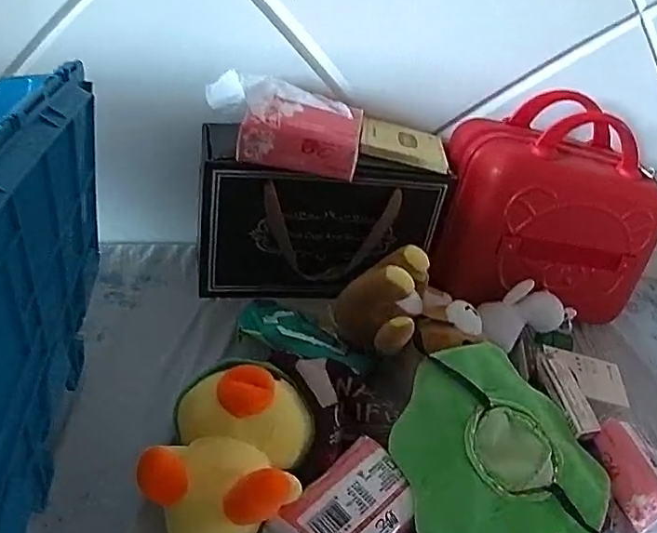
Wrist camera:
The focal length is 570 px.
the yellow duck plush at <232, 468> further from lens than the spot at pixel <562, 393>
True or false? False.
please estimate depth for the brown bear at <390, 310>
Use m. 0.523 meters.
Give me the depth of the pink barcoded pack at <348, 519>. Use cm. 39.1 centimeters.
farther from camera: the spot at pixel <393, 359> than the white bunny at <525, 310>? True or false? False.
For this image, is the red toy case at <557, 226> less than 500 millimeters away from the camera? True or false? False.
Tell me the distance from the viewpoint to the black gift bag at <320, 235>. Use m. 0.637 meters.
